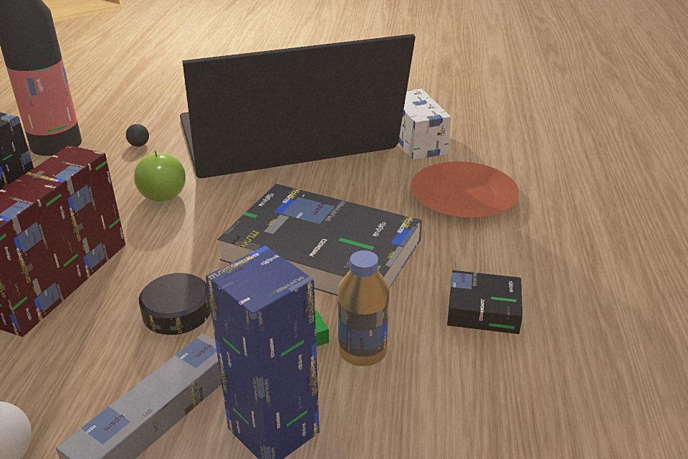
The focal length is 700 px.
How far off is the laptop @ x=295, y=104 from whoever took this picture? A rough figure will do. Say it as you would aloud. forty-three inches
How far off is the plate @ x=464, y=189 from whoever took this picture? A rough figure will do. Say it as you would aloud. forty-four inches
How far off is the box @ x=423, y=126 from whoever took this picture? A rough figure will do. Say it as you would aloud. forty-six inches
